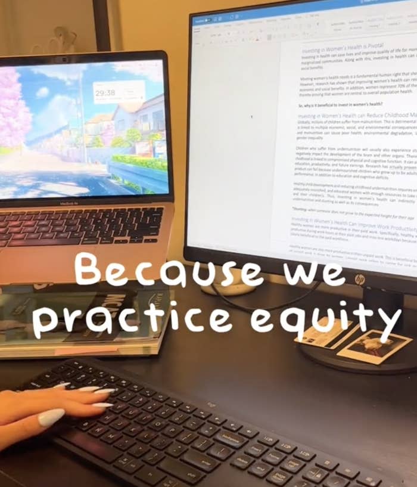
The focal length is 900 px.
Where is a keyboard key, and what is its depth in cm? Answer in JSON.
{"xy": [44, 242], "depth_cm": 113.2}
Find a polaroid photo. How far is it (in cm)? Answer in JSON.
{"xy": [374, 347], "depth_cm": 100.8}
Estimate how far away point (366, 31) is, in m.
0.966
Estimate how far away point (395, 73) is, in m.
0.955
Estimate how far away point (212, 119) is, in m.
1.086
